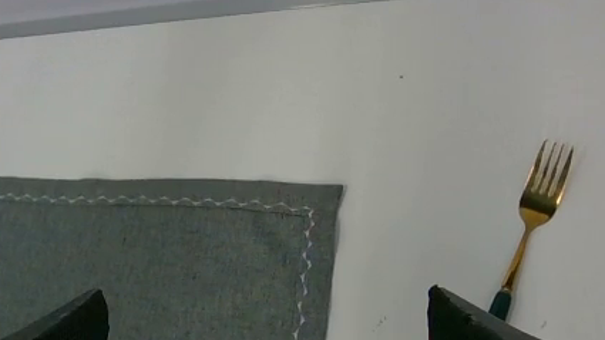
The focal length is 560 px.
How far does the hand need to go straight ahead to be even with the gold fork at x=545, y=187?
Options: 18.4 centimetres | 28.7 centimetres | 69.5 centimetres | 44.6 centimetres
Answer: 18.4 centimetres
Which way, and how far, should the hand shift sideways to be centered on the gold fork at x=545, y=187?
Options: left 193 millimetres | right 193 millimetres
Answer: right 193 millimetres
